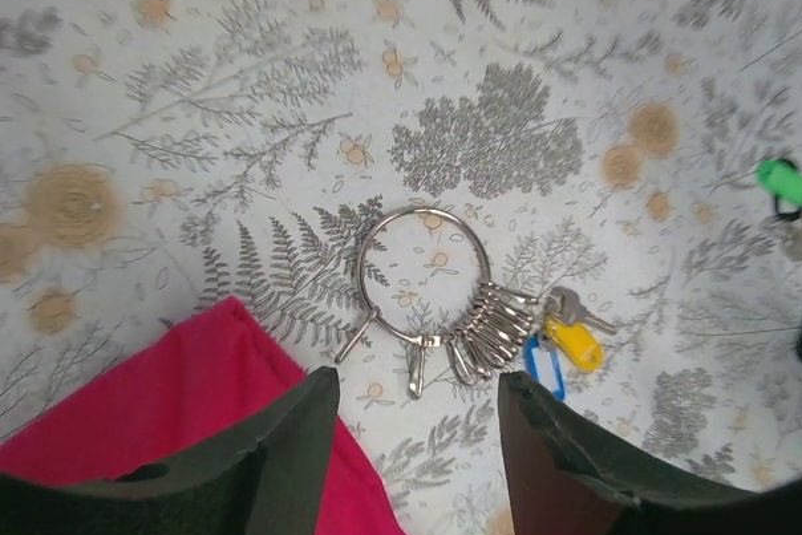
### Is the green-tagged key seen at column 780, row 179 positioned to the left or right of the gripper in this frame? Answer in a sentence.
In the photo, the green-tagged key seen at column 780, row 179 is found to the right of the gripper.

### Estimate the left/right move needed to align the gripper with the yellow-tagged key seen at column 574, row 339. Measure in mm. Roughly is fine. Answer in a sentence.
The sideways correction needed to align the end effector with the yellow-tagged key seen at column 574, row 339 is 98mm to the right.

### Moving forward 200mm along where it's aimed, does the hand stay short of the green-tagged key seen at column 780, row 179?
Yes.

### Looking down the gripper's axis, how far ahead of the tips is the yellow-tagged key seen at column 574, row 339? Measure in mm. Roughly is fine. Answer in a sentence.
Projected onto the approach axis, the distance from the fingertips to the yellow-tagged key seen at column 574, row 339 comes to 120mm.

